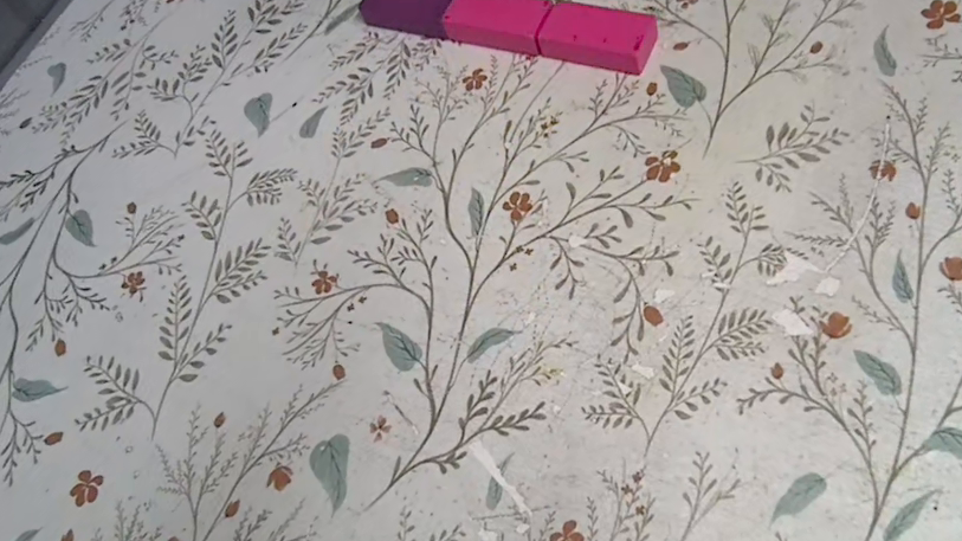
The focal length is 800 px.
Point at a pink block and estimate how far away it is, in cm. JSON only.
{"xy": [582, 34], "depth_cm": 43.0}
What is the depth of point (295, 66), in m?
0.483
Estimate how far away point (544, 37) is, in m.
0.435
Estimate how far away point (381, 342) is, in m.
0.383
